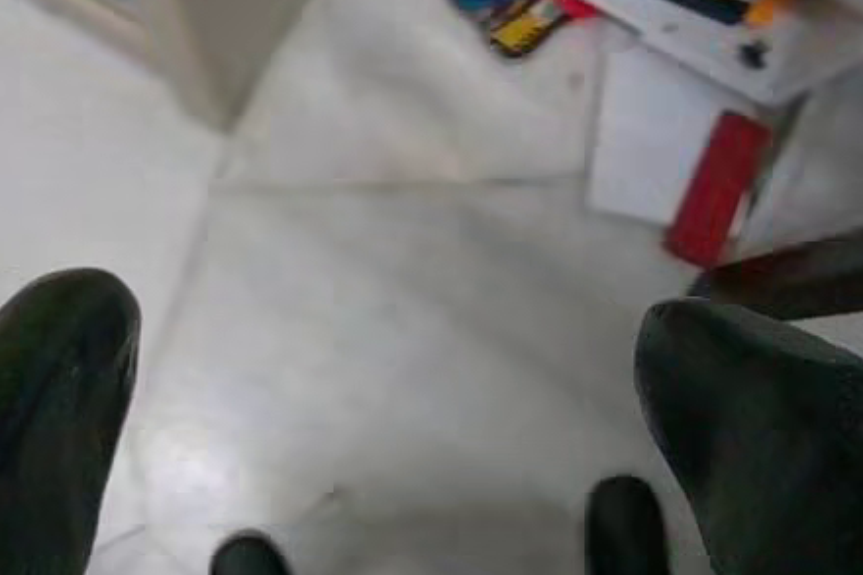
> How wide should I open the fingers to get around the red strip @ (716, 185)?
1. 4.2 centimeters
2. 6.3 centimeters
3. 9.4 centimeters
1.
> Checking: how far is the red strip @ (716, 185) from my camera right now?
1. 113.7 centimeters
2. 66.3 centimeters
2.
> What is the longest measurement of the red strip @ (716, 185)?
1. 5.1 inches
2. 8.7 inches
1.
